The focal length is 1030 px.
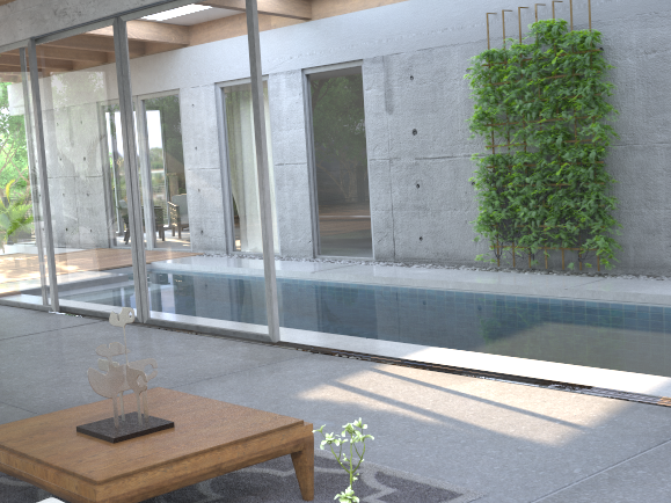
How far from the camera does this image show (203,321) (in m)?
8.53

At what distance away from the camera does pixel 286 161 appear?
13737 millimetres

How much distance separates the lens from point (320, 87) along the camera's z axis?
13.2 metres

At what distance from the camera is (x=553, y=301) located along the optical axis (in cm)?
945

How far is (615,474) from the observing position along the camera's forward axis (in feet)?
14.7

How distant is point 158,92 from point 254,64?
1294 mm

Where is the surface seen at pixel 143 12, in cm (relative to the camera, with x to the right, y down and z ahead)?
(-163, -203, 862)

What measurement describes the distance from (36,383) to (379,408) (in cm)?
256

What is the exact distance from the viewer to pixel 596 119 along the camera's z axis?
10281 millimetres

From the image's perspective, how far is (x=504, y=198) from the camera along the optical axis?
11.1 m

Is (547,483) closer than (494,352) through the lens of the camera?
Yes

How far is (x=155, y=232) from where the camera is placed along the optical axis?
8.88m

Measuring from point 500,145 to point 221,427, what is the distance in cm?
724

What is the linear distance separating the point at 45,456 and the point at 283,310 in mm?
6032

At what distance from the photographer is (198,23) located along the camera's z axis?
8113 millimetres

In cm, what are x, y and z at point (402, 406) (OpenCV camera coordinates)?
(37, 86, 579)

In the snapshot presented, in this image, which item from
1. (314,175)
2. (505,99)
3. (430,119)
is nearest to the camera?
(505,99)

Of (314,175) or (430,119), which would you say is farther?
(314,175)

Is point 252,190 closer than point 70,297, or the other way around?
point 252,190

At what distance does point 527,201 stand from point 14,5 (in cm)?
555

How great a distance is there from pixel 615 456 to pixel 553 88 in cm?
633

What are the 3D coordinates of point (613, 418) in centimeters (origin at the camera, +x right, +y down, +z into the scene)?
(140, 85, 532)

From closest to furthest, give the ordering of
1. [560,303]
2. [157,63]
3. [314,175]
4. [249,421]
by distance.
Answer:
[249,421] → [157,63] → [560,303] → [314,175]
